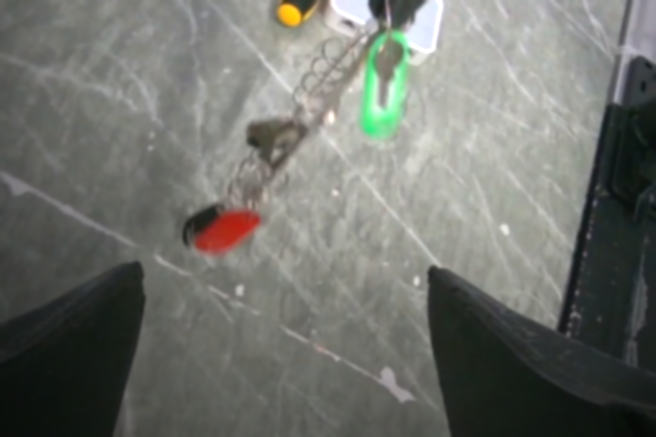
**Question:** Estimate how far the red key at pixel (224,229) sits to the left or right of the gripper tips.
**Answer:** 3.8 centimeters left.

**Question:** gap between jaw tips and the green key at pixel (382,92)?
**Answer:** 11.6 centimeters.

